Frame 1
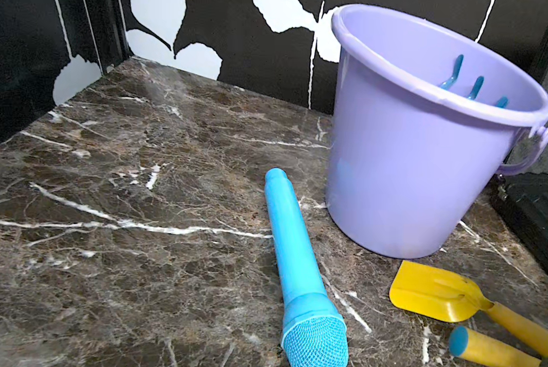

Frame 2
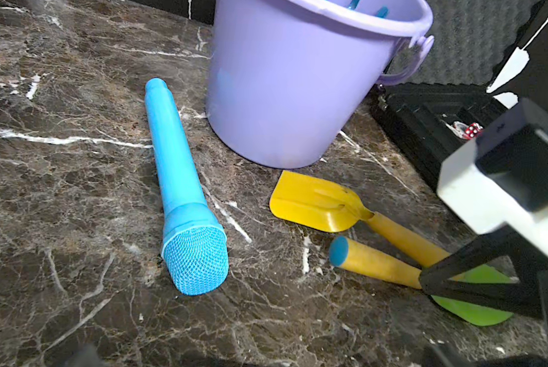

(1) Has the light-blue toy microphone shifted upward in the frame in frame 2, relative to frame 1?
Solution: Yes.
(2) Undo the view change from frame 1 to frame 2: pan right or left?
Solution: Left.
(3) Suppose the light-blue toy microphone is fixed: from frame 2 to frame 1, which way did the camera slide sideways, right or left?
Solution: Left.
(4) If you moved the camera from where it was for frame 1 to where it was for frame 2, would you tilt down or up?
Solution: Down.
